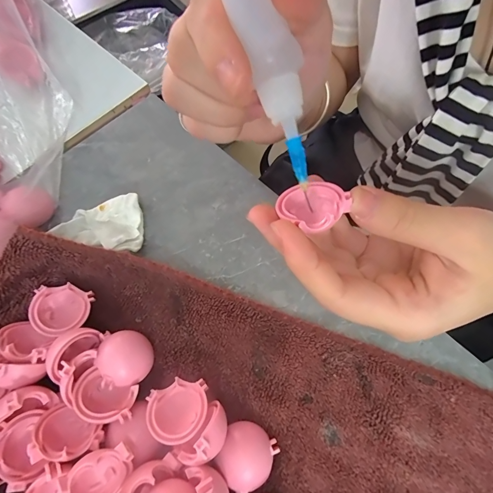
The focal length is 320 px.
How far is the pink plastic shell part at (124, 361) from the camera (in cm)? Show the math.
Opposite edges: (95, 359), (154, 359)
True span ≈ 3.2 cm
Span in the image = 154 - 95 = 59 px
Depth = focal length * true span / span in the image = 320 * 3.2 / 59 = 17.4 cm
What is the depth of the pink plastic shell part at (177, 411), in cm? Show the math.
Opposite edges: (176, 377), (176, 445)
True span ≈ 3.4 cm
Span in the image = 445 - 377 = 68 px
Depth = focal length * true span / span in the image = 320 * 3.4 / 68 = 16.0 cm
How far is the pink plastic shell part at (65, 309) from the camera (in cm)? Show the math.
Opposite edges: (28, 309), (90, 309)
True span ≈ 3.5 cm
Span in the image = 90 - 28 = 62 px
Depth = focal length * true span / span in the image = 320 * 3.5 / 62 = 18.1 cm
